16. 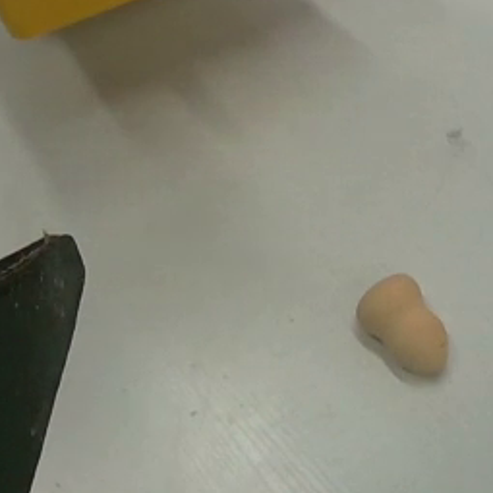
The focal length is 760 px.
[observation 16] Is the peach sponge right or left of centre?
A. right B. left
A
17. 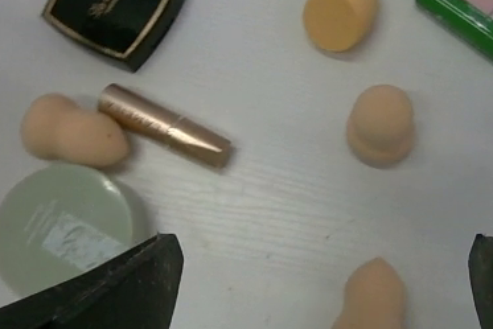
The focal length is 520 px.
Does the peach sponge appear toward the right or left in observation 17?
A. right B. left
A
